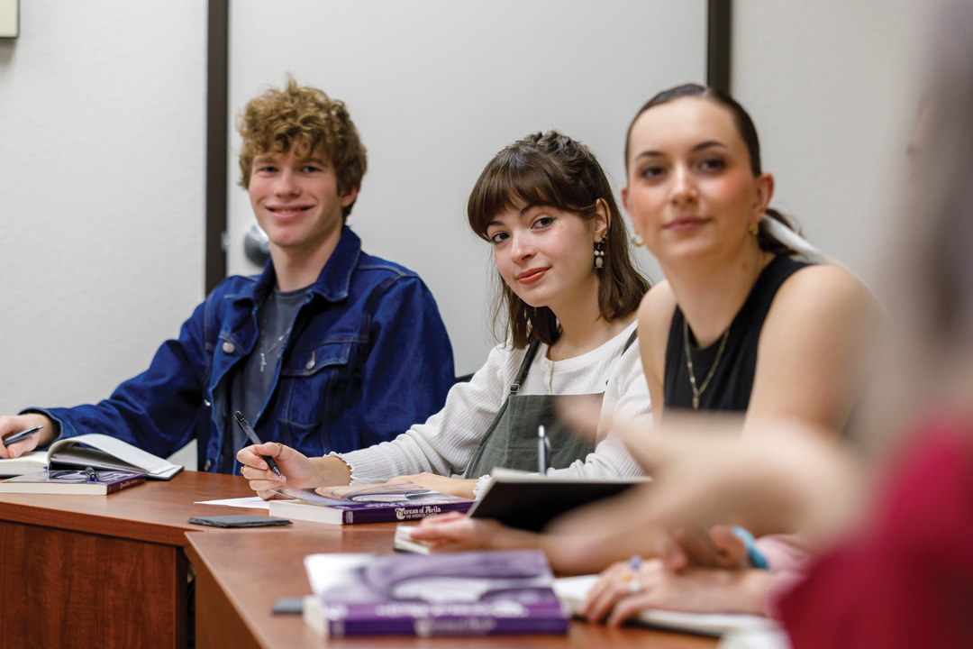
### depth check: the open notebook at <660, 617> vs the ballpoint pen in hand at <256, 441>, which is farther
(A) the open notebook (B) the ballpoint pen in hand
B

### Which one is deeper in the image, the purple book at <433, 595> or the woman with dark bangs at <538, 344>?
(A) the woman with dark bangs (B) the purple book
A

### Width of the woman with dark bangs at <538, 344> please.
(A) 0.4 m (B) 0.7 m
A

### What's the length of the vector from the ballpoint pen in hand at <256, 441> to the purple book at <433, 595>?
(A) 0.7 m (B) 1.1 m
A

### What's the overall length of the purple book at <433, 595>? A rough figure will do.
0.2 m

